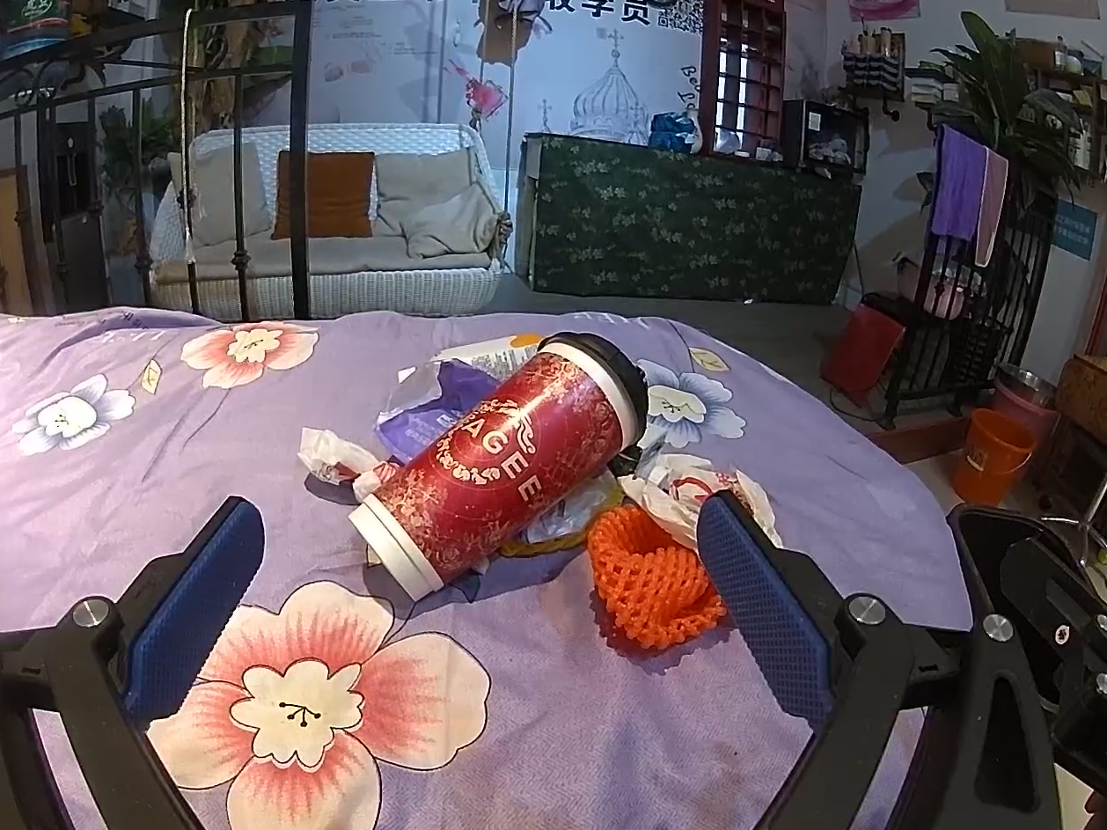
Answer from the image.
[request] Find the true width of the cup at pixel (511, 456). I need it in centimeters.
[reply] Roughly 6.9 centimeters
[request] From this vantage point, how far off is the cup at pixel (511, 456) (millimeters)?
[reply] Roughly 281 millimeters
